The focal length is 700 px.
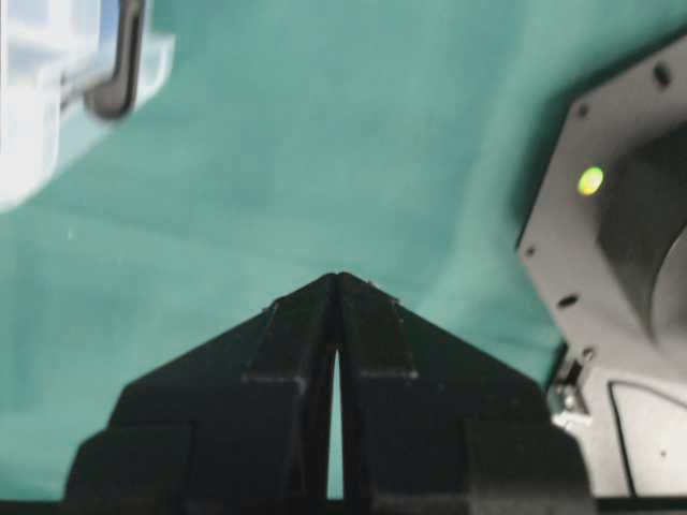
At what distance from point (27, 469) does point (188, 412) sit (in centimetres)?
49.6

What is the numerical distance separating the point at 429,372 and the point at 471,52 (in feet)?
0.991

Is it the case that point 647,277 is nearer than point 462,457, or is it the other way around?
point 462,457

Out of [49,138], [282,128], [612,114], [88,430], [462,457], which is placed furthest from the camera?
[88,430]

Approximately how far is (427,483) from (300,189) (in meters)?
0.334

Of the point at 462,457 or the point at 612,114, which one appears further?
the point at 612,114

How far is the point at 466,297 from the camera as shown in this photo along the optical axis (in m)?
0.425

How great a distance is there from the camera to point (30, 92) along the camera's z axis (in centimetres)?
22.4

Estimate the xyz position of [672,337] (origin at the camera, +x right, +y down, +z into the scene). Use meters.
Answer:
(0.177, 0.037, 0.369)

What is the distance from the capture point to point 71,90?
0.244 meters

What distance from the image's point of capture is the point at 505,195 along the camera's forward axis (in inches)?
15.55

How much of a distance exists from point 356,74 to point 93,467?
32.1 centimetres

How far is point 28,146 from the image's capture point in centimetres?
23.4

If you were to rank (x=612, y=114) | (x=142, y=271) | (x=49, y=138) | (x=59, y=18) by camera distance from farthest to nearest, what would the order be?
1. (x=142, y=271)
2. (x=612, y=114)
3. (x=49, y=138)
4. (x=59, y=18)

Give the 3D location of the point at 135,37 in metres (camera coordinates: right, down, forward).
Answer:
(-0.081, -0.092, 0.277)

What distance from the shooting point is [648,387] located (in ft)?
1.442

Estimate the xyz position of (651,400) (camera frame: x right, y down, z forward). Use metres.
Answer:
(0.199, 0.085, 0.444)

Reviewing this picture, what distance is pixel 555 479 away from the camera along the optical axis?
0.255 feet

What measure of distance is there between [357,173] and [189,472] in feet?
1.078

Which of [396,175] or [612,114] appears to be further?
[396,175]

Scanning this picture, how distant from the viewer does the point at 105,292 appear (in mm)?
443

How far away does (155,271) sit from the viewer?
43.4 cm

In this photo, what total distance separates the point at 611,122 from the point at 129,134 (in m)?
0.260
